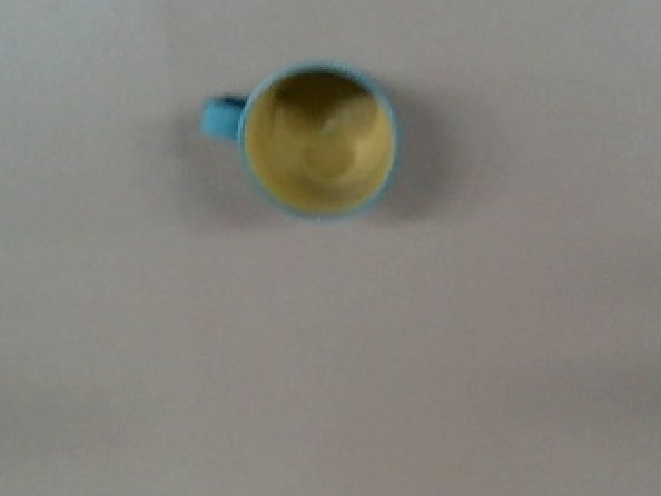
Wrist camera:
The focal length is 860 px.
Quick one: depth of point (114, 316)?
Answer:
582 millimeters
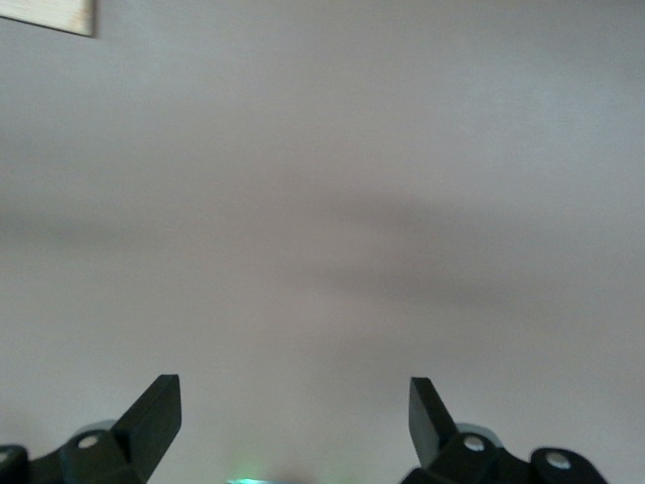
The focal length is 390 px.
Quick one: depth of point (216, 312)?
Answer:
541 millimeters
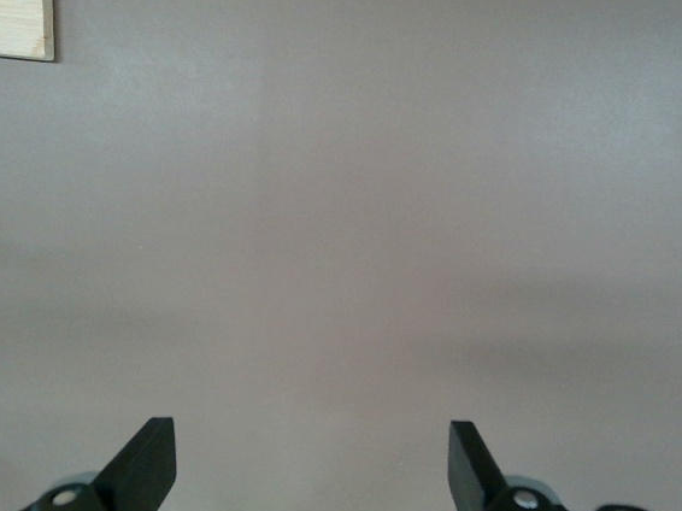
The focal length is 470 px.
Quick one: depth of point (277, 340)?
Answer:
586 millimeters
